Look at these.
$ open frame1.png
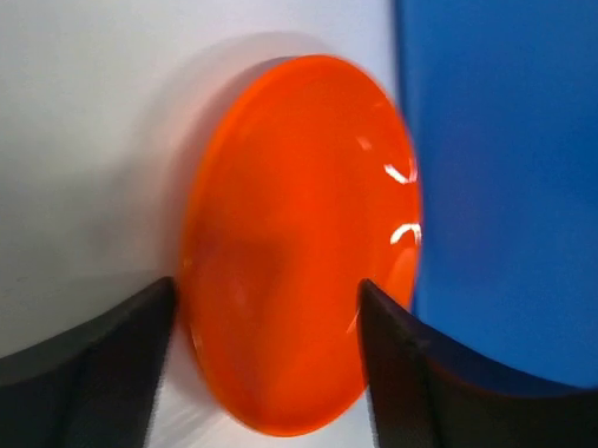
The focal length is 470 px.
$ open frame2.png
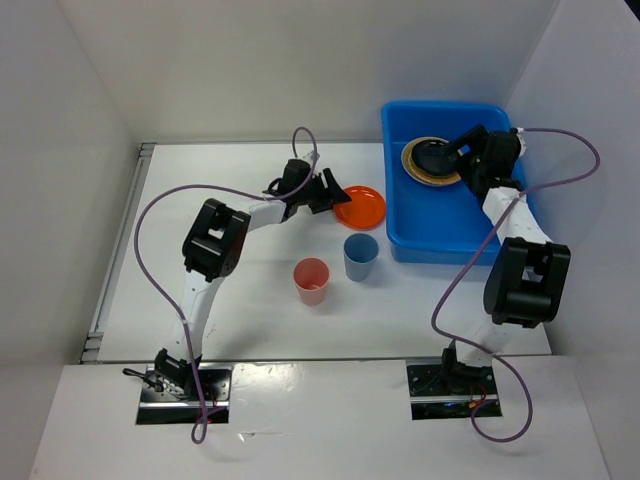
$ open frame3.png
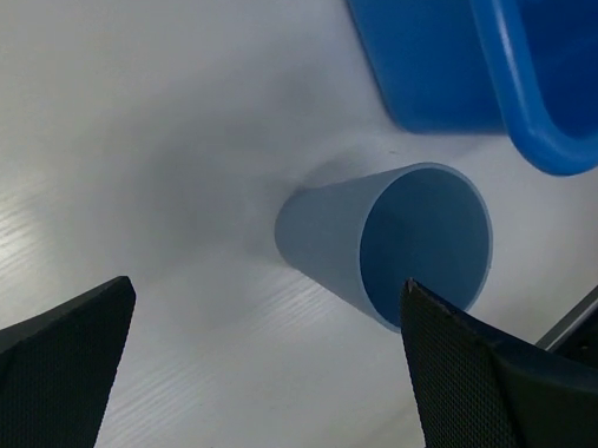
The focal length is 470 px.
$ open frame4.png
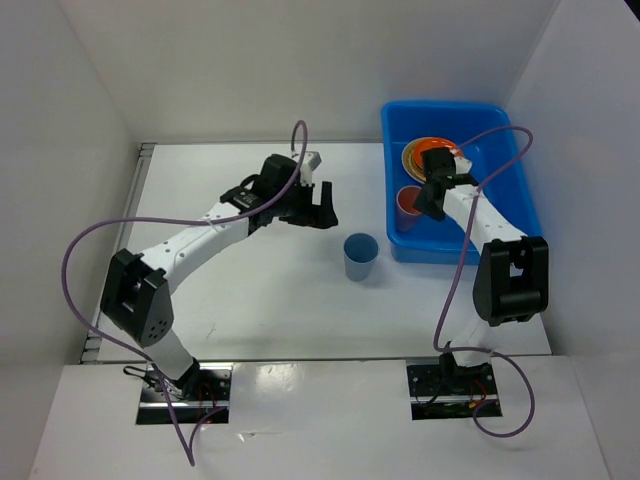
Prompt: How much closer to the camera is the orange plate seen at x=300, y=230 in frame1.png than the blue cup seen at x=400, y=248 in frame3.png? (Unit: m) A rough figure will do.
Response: 0.12 m

